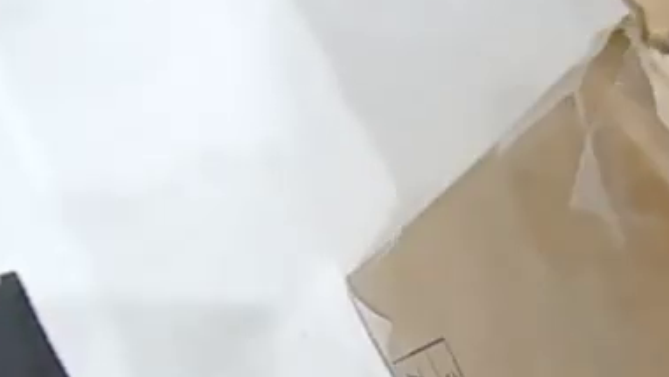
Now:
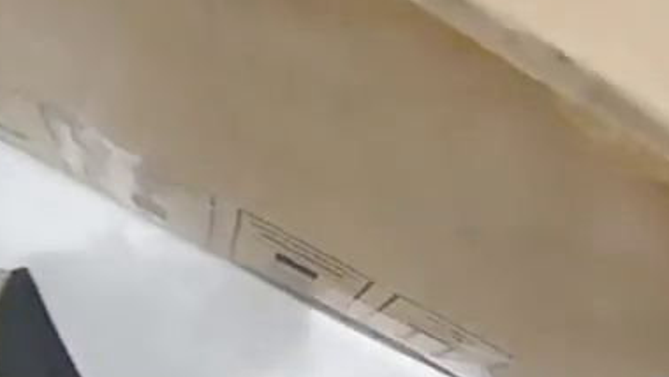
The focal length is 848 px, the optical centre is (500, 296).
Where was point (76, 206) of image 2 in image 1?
out of view
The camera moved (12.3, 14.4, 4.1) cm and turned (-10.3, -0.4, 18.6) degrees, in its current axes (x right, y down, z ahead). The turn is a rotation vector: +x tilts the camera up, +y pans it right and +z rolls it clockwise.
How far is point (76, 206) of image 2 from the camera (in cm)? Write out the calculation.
In image 1: out of view, so can't triangulate
Estimated depth ≈ 21.7 cm
